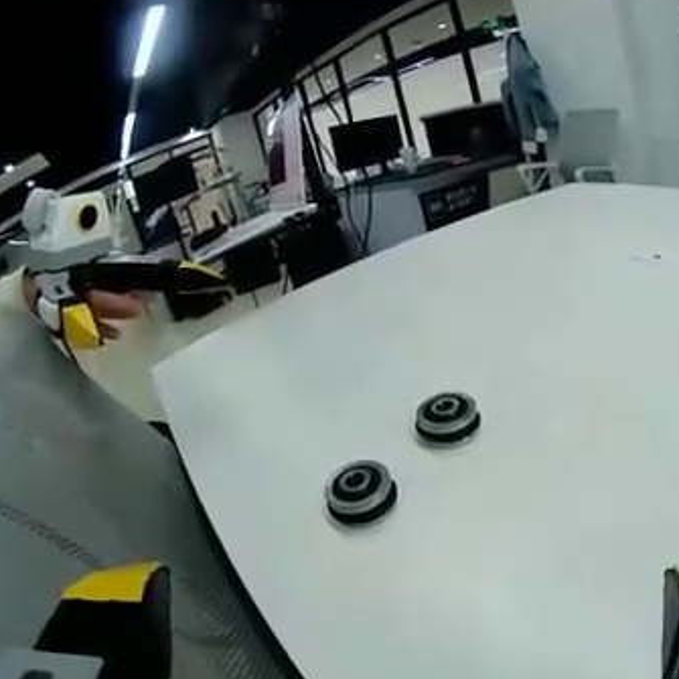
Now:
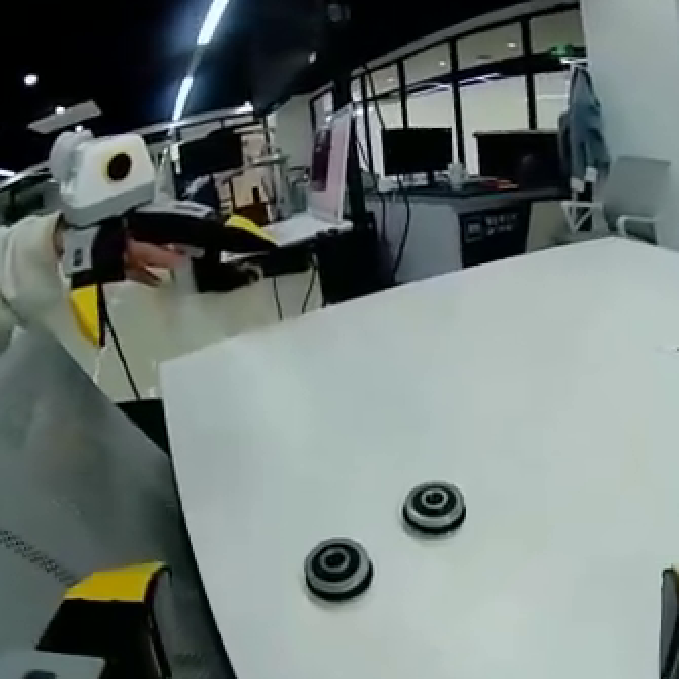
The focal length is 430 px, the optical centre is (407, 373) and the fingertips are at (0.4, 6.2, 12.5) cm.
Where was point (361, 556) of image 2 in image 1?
[382, 473]
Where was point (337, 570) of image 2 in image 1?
[358, 489]
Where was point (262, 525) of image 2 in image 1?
[273, 472]
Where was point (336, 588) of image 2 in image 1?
[359, 509]
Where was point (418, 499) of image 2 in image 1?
[429, 410]
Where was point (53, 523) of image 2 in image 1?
[54, 499]
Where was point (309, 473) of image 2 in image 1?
[313, 416]
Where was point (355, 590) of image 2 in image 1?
[379, 509]
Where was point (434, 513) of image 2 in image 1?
[447, 419]
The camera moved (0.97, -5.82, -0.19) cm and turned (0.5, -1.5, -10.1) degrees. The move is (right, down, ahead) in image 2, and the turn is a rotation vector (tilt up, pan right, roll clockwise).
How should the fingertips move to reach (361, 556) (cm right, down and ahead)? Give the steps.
Match in image 1: (382, 473)
Lens distortion: too large to triangulate
Depth ≈ 25.3 cm
Right of the camera ≈ -2.9 cm
Down from the camera ≈ 11.6 cm
Offset = (right, down, depth) − fingertips = (-2.9, 11.6, 25.3) − (0.4, 6.2, 12.5) = (-3.3, 5.4, 12.8) cm
Would the fingertips close on that exact spot? no
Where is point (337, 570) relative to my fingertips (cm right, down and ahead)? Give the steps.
Match in image 1: (358, 489)
Lens distortion: too large to triangulate
Depth ≈ 24.2 cm
Right of the camera ≈ -4.3 cm
Down from the camera ≈ 12.1 cm
Offset = (right, down, depth) − fingertips = (-4.3, 12.1, 24.2) − (0.4, 6.2, 12.5) = (-4.7, 5.9, 11.7) cm
Would the fingertips close on that exact spot? no
